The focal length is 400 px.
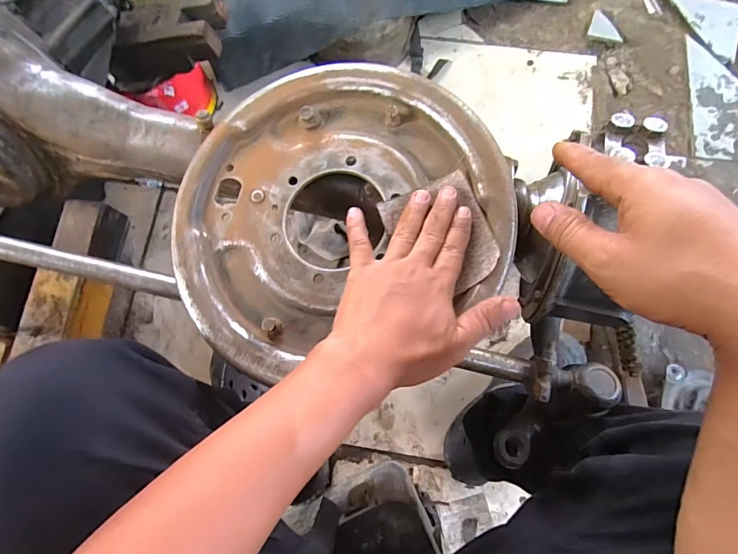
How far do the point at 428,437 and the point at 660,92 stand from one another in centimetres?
76.6

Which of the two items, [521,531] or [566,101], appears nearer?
[521,531]

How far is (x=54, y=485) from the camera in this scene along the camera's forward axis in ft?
0.849

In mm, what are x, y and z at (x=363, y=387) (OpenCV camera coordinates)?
(-4, 69, 253)

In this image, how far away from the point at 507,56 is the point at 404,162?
0.584 metres

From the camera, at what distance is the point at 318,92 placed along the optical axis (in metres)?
0.381

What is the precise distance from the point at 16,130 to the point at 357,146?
1.125 ft

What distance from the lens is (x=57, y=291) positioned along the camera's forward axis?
55.3 centimetres

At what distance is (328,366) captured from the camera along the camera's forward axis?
0.252 m

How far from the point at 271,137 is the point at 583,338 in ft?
1.971

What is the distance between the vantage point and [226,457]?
8.68 inches

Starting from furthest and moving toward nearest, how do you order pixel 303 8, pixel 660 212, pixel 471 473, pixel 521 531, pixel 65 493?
pixel 303 8, pixel 471 473, pixel 521 531, pixel 65 493, pixel 660 212

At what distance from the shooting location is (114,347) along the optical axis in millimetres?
291

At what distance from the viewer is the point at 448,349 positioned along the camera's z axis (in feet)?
0.932

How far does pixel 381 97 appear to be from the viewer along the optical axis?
14.73 inches

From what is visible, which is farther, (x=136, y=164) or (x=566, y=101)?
(x=566, y=101)

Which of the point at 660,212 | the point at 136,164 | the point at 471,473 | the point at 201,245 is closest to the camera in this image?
the point at 660,212

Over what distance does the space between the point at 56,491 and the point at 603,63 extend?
0.999 metres

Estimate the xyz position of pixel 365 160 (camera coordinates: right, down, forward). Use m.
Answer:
(-0.003, -0.107, 0.369)

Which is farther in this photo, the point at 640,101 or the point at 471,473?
the point at 640,101

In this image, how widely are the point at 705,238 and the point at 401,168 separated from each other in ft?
0.763

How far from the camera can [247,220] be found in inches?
14.66

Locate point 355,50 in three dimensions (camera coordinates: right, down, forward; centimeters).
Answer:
(-2.5, -40.7, 72.5)
